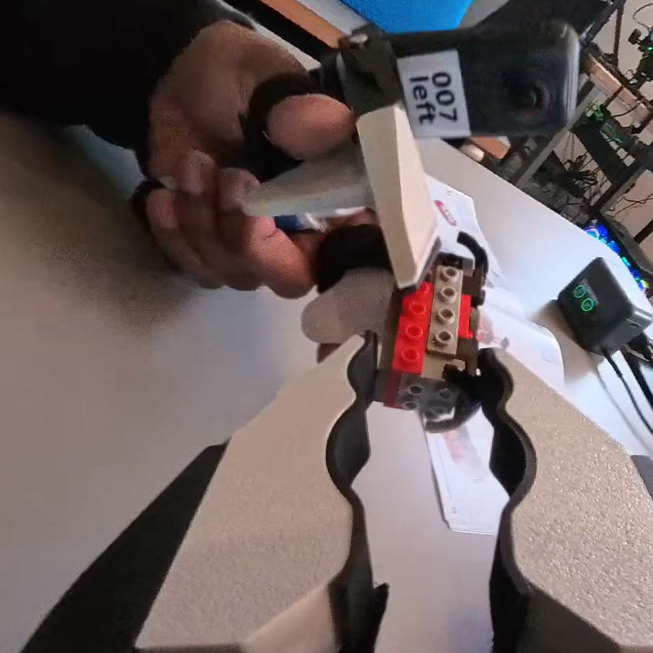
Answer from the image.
pixel (647, 549) distance to camera: 6.4 centimeters
pixel (581, 63) vs pixel (362, 267) closest: pixel (362, 267)
deeper of pixel (186, 575) and pixel (199, 318): pixel (199, 318)
deeper of pixel (636, 642) and pixel (604, 198): pixel (604, 198)
measured distance pixel (362, 267) to pixel (604, 198): 313.1 centimeters
pixel (186, 575) / pixel (581, 63) distance: 291.2 centimeters
